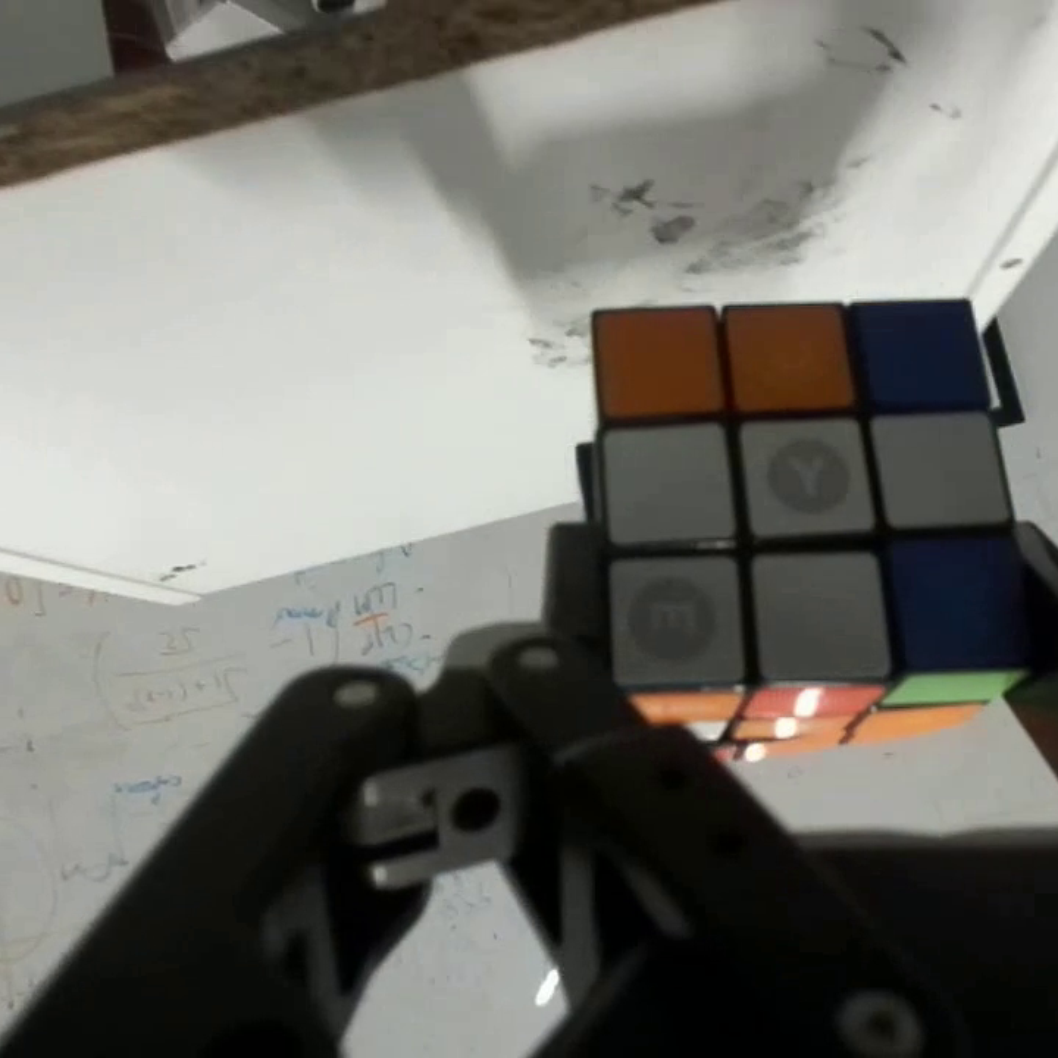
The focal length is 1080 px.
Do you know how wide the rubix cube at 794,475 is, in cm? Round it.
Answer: 6 centimeters or so.
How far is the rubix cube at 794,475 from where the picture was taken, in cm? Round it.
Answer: About 15 centimeters from the camera.
